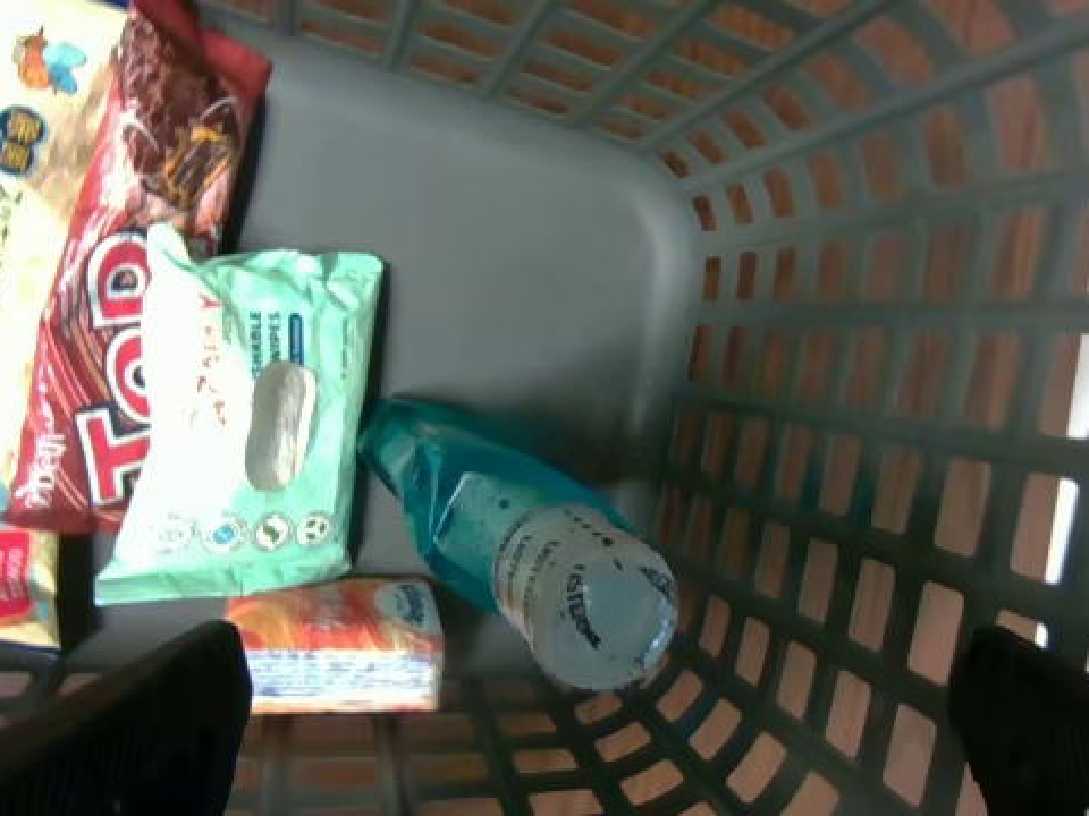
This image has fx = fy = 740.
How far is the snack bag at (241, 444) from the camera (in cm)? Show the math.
Physical size ≈ 12.3 cm
Edge pixels: (219, 596), (269, 252)
Size in pixels = sqrt((269 - 219)^2 + (596 - 252)^2) = 348 px
Depth = focal length * physical size / size in pixels = 740 * 12.3 / 348 = 26.2 cm
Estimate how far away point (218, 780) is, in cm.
9.5
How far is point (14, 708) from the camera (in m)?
0.226
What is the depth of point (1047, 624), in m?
0.173
